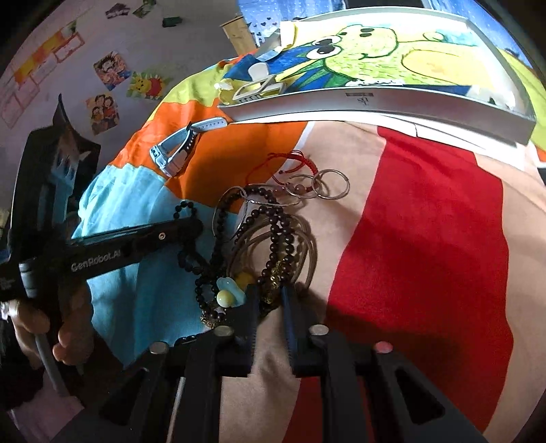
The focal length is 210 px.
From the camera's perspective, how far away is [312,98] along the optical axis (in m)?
0.160

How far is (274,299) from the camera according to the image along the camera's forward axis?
112mm

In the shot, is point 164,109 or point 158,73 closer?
point 164,109

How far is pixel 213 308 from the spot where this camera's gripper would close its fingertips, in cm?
4.0

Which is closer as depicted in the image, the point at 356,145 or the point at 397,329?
the point at 397,329

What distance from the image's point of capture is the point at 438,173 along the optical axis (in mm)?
115

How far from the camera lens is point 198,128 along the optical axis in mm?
248

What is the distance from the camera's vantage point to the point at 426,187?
0.389 ft

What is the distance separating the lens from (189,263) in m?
0.147

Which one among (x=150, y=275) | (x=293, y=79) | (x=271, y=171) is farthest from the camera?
(x=293, y=79)

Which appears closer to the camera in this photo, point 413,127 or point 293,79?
point 413,127

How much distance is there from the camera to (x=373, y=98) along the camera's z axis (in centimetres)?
12.7

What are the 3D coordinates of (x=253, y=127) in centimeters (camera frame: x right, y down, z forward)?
(-1.9, -12.9, 22.3)

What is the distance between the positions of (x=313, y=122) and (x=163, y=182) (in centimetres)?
19.6

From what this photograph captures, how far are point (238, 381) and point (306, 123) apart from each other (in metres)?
0.229

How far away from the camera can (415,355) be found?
0.225 feet

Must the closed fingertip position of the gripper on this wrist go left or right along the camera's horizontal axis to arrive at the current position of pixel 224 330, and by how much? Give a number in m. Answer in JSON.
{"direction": "left", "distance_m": 0.019}

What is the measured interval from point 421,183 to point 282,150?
132mm

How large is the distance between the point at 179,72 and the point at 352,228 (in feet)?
7.455

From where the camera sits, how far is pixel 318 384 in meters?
0.081

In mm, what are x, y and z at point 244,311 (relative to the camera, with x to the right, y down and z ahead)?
(-12, 34, 92)

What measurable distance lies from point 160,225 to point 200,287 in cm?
5.3

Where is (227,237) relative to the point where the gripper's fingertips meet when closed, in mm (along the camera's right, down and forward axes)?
(-32, -37, 22)

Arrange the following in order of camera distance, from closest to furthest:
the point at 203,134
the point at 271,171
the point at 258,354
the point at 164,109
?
the point at 258,354, the point at 271,171, the point at 203,134, the point at 164,109

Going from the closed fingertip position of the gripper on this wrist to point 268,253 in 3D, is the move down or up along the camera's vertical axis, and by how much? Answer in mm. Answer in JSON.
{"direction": "up", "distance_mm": 26}

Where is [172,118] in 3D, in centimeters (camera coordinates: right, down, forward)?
(-19.7, -24.3, 34.6)

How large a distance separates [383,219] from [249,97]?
0.187 meters
